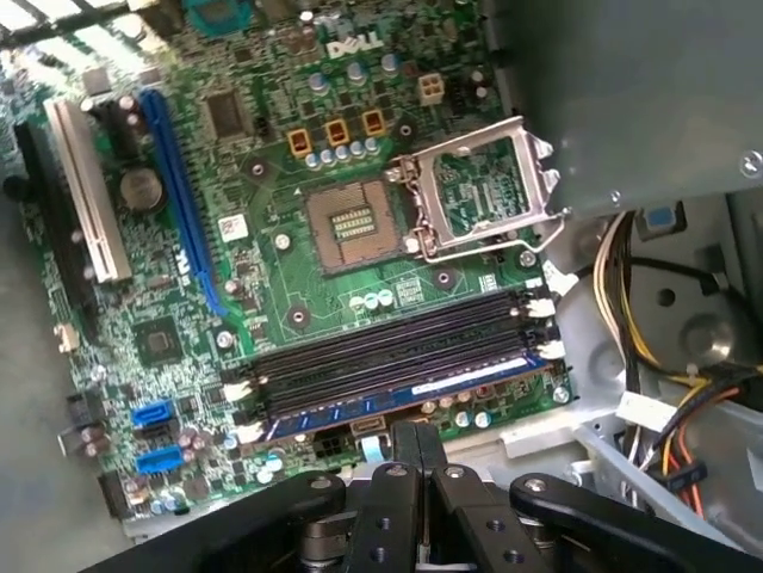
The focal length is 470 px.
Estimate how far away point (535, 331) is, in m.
0.229
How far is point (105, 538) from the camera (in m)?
0.234
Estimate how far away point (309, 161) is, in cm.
22.4
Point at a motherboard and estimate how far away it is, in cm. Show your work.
Position in the image: (247, 211)
Endpoints: (43, 283), (542, 172)
Span in the image = √((542 - 43)² + (283 - 172)²) = 511 px
Actual span ≈ 24.9 cm
Depth = focal length · actual span / span in the image = 470 · 24.9 / 511 = 22.9 cm
